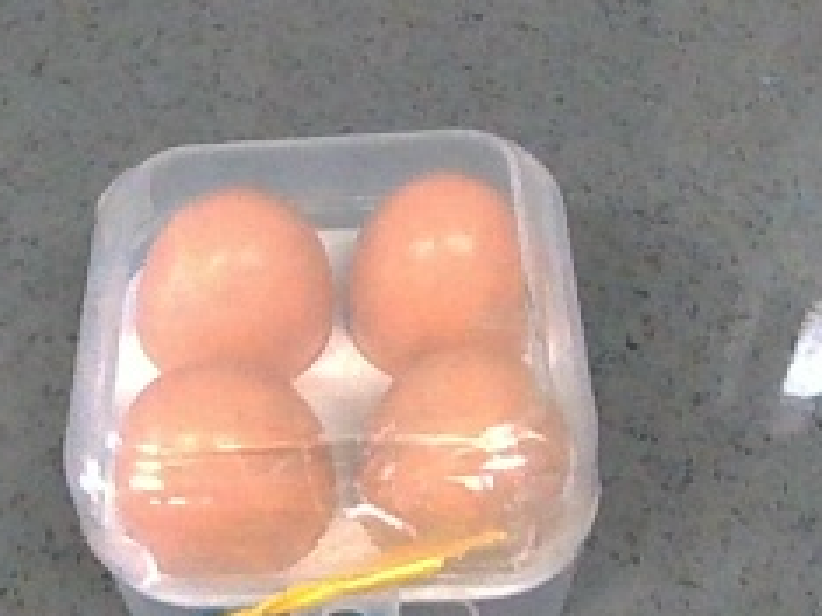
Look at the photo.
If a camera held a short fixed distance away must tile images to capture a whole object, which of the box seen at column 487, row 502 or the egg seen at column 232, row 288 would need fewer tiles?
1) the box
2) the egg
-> 2
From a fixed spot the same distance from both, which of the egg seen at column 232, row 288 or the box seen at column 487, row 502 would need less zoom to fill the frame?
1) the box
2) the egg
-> 1
